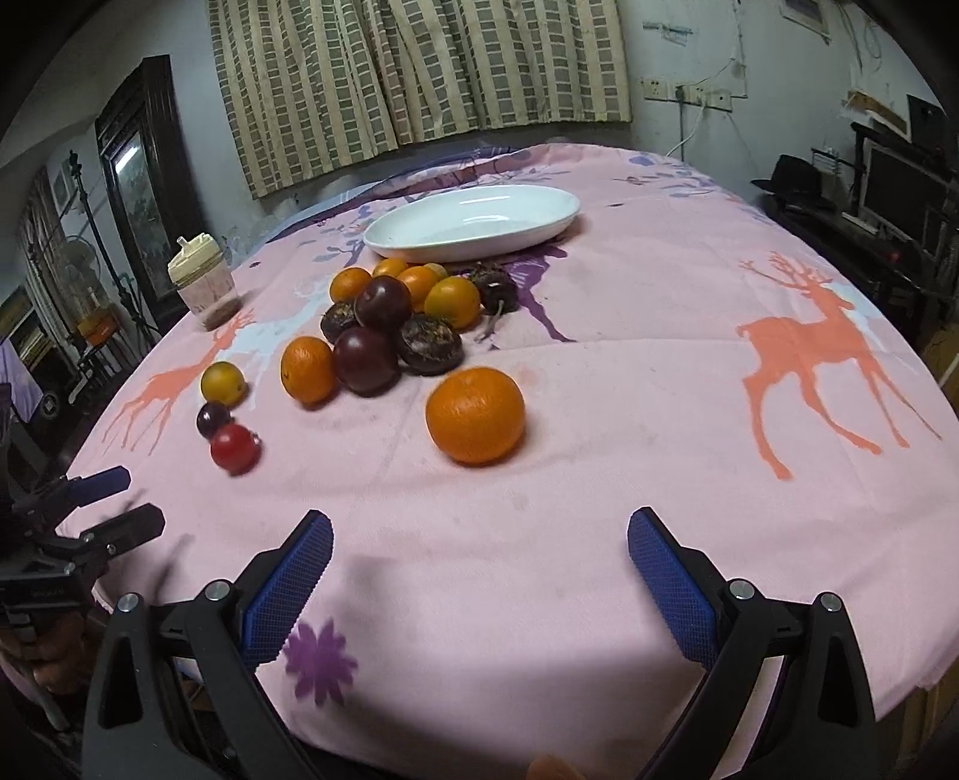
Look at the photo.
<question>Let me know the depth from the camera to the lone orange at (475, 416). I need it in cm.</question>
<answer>15.5</answer>
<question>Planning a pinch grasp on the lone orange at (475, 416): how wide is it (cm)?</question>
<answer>4.5</answer>
